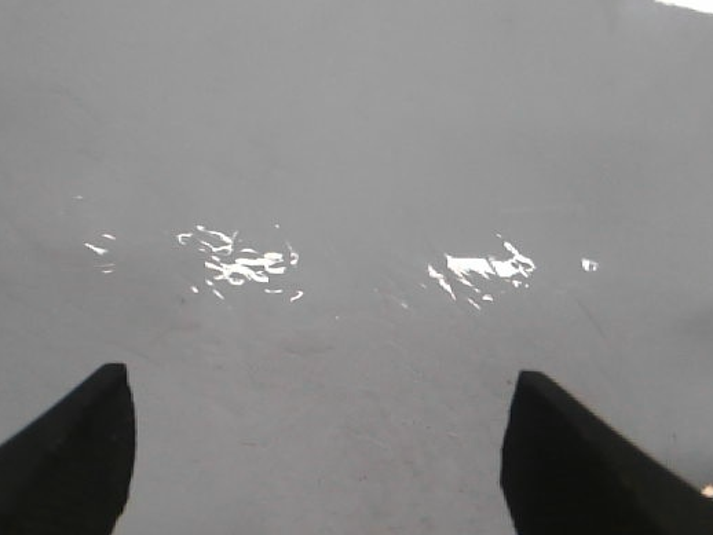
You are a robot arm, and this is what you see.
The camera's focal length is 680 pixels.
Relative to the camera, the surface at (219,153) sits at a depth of 23.0 cm.
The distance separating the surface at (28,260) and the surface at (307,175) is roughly 9.7 cm.
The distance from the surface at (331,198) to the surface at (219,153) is 4.4 cm.
